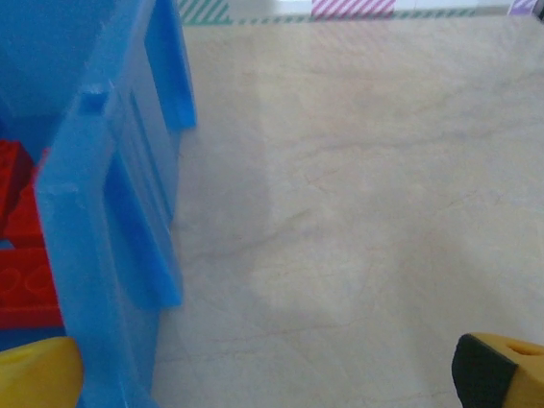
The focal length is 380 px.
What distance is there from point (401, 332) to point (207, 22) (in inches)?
14.06

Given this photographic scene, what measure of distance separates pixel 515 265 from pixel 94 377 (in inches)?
7.80

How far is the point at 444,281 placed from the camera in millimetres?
189

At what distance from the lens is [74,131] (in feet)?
0.305

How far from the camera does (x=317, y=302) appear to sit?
0.597ft

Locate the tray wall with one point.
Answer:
(103, 223)

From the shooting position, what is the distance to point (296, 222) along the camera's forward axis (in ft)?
0.703

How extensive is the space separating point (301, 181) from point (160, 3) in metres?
0.124

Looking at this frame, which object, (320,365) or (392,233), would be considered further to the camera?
(392,233)

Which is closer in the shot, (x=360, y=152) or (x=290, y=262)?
(x=290, y=262)

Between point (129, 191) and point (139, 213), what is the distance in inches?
0.42

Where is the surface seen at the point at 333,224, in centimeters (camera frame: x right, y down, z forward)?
(3.5, 1.1, 21.3)

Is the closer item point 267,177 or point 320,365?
point 320,365

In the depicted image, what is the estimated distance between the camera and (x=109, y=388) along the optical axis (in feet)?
0.333

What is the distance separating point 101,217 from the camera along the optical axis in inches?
3.49

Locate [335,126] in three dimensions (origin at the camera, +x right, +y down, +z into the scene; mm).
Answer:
(45, -55, 270)

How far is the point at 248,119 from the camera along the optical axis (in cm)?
27.7

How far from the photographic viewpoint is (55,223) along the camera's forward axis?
0.083 m
